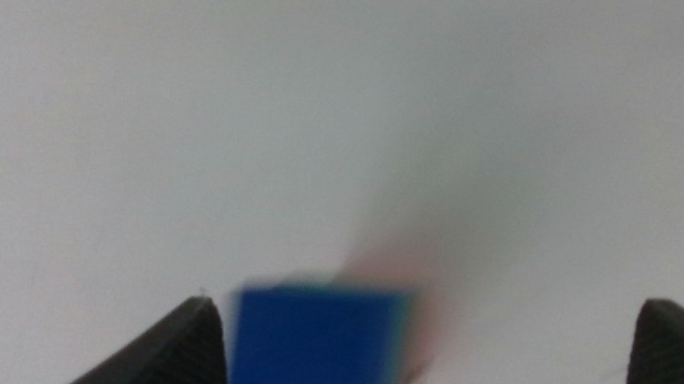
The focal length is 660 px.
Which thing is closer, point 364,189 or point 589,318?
point 589,318

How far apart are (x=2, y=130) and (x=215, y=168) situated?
0.136 meters

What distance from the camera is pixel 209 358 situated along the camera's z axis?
115 mm

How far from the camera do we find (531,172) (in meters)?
0.368

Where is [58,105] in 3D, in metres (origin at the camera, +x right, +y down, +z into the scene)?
(-0.171, -0.053, 0.417)

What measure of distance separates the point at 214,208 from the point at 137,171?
52 millimetres

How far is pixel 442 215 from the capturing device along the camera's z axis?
1.234 feet

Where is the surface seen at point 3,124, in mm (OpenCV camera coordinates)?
(-205, -41, 421)

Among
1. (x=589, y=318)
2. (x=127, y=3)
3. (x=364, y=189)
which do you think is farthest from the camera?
(x=127, y=3)

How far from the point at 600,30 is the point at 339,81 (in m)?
0.157

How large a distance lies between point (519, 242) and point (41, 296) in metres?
0.276

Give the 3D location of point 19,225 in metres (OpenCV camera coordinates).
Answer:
(-0.189, 0.020, 0.410)

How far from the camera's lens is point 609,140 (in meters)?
0.365

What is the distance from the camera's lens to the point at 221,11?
40.8cm

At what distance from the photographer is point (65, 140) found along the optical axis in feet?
1.356

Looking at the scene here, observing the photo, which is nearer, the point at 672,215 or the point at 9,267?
the point at 672,215

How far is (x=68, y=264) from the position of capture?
0.403 m

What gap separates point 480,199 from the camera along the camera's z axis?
1.215ft

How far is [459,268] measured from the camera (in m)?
0.365

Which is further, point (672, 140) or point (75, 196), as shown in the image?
point (75, 196)

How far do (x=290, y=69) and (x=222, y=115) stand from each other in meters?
0.048

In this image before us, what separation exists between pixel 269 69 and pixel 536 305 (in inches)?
8.06

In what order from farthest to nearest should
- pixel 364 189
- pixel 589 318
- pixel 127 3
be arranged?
pixel 127 3 → pixel 364 189 → pixel 589 318
